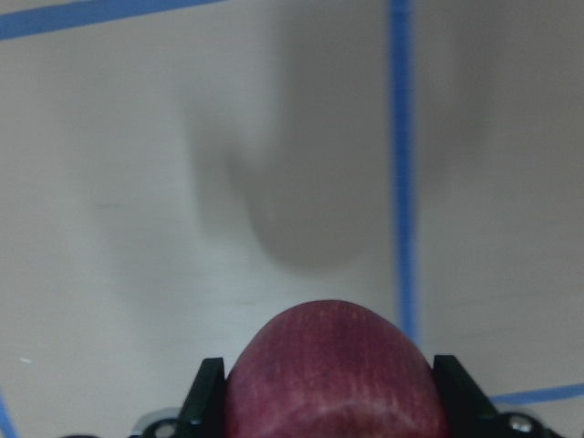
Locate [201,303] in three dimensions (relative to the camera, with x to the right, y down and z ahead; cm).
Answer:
(-5.1, 4.5, 23.1)

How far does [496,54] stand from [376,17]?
2.29 inches

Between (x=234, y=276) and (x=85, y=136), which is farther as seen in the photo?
(x=234, y=276)

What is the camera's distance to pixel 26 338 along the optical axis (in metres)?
0.235

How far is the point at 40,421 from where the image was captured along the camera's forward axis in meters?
0.253

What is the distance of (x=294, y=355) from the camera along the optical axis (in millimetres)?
139

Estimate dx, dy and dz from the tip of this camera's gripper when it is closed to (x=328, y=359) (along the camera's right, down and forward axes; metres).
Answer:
(-0.002, -0.013, -0.026)

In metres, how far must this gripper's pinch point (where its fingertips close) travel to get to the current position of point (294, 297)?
0.073

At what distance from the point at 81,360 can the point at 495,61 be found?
10.49 inches

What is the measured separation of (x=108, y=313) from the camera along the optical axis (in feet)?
0.760

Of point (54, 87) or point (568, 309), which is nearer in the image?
point (54, 87)

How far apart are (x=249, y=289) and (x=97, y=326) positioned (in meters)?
0.088

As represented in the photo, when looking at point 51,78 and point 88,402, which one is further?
point 88,402

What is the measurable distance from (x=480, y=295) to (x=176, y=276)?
165 millimetres

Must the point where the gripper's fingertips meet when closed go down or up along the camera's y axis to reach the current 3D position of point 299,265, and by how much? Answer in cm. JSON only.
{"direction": "up", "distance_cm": 3.4}

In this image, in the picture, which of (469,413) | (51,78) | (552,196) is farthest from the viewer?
(552,196)

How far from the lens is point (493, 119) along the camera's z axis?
0.202 m

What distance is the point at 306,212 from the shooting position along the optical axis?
21.5 centimetres

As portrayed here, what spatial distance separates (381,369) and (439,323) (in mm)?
119

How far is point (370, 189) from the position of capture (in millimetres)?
212

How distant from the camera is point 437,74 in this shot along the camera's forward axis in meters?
0.195

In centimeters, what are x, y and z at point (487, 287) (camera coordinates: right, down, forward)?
(10.5, 3.7, 23.1)

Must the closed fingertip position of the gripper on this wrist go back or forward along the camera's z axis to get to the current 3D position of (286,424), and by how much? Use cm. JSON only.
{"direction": "back", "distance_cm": 3.6}

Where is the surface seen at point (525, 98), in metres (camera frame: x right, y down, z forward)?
(0.109, -0.058, 0.199)

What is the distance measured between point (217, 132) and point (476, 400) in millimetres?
152

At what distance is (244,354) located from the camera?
6.17 inches

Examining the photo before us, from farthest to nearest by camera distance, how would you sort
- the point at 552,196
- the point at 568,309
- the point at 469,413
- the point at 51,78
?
the point at 568,309 > the point at 552,196 > the point at 51,78 > the point at 469,413
